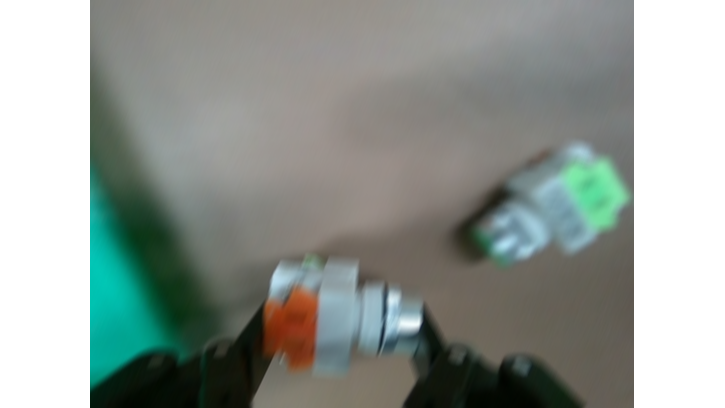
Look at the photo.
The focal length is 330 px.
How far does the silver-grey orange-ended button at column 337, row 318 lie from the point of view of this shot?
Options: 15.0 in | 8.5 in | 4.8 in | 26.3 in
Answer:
4.8 in
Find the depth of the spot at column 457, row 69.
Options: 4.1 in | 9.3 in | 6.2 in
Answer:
6.2 in
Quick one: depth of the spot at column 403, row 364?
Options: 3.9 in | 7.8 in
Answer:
7.8 in
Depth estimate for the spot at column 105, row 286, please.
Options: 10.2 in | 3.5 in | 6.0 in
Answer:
6.0 in
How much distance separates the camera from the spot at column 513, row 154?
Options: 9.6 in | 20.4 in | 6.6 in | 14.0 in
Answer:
6.6 in
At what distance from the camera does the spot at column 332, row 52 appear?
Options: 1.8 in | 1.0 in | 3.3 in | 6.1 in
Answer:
6.1 in
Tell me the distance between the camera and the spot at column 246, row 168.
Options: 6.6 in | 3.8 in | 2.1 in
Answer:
6.6 in
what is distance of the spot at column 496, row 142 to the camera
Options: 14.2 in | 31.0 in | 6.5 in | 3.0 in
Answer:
6.5 in
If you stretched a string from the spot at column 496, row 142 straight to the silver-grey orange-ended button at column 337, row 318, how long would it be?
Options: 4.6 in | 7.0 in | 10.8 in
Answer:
4.6 in
